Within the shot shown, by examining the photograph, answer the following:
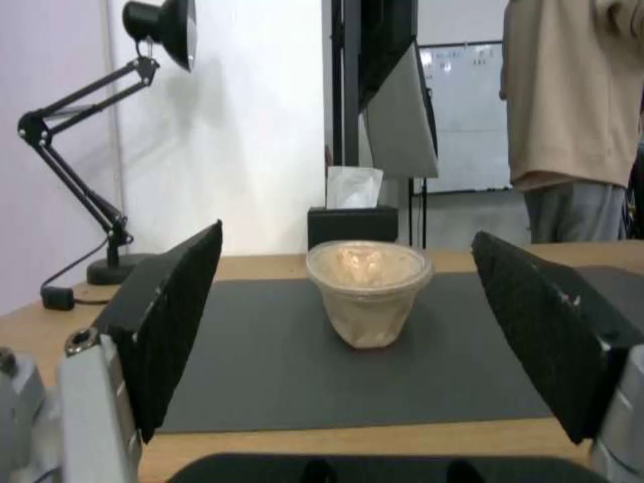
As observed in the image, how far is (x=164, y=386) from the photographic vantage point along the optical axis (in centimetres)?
8.7

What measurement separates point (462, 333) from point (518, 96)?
3.593 feet

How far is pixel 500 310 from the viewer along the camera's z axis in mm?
111

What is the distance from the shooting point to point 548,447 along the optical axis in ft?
0.787

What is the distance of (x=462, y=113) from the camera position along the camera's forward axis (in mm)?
2803

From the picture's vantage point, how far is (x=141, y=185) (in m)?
0.863

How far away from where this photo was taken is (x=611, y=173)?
100.7 centimetres

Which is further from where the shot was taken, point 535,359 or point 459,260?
point 459,260

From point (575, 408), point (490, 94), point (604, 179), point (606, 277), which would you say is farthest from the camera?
point (490, 94)

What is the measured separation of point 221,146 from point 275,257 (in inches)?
10.35

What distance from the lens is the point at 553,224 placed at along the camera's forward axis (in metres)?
1.163

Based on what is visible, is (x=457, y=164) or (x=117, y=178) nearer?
(x=117, y=178)

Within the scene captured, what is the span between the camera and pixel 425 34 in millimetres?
2863

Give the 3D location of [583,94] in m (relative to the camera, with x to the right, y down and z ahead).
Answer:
(0.831, -0.356, 1.021)

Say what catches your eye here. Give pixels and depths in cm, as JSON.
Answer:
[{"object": "tan round lidded bowl", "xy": [369, 292], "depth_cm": 31.4}]

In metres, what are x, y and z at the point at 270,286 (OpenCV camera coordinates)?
(-0.096, 0.059, 0.610)

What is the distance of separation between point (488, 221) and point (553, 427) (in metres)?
3.075

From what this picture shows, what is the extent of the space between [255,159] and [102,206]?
356 millimetres
